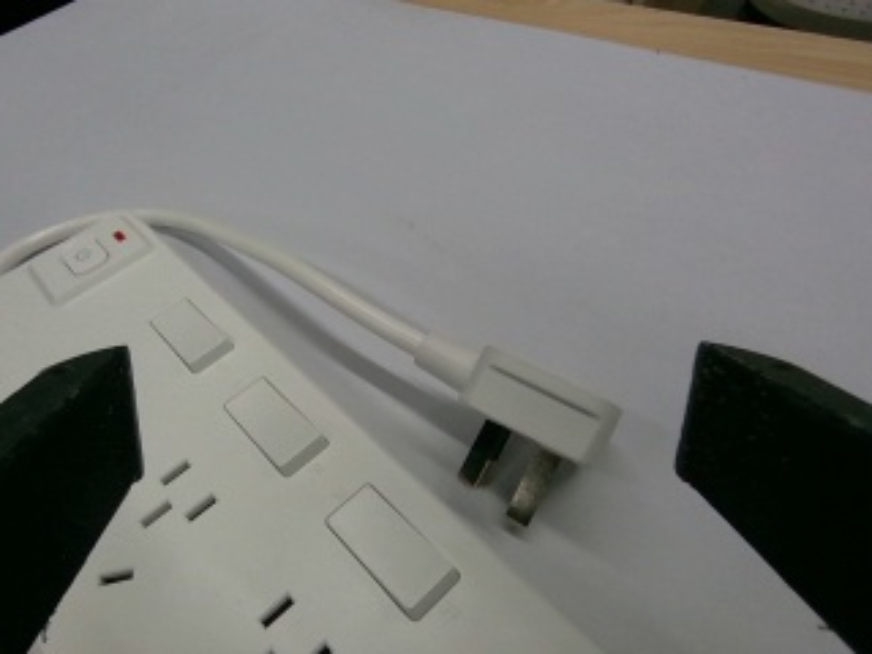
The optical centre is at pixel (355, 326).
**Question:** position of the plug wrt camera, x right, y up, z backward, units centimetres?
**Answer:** (4.1, -1.8, -13.7)

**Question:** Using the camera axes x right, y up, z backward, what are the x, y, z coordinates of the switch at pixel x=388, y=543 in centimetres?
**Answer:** (0.7, -4.7, -12.8)

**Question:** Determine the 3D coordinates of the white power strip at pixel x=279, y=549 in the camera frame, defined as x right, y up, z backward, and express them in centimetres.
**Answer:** (-1.7, -4.9, -13.0)

